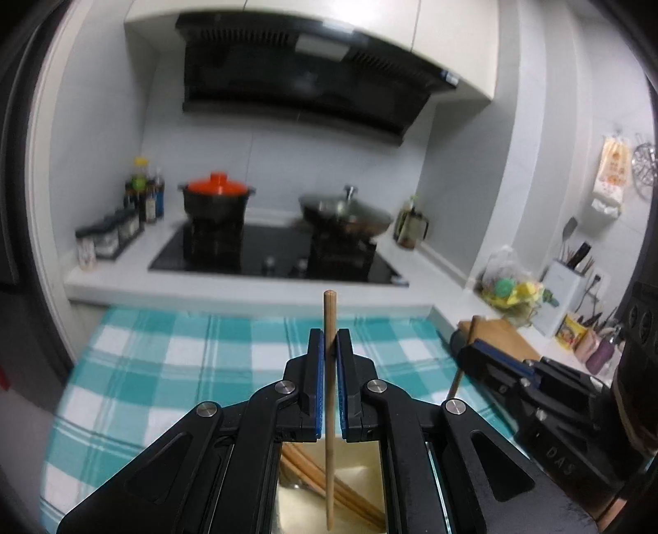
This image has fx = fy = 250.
The lidded wok near (346,214) is at a depth of 70.7 cm.
The estimated distance from the lidded wok near (346,214) to the white worktop near (247,292) is 34.9 cm.
How much farther the white worktop near (247,292) is than the teal checked cloth near (165,370) from the camera: 19.4 cm.
Looking through the camera, pixel (381,195) is about 111.0 cm away.
Looking at pixel (436,166) and pixel (346,98), what sits nearer the lens is pixel (346,98).
As the crow flies, pixel (381,195) to the teal checked cloth near (165,370) is 106.2 cm.
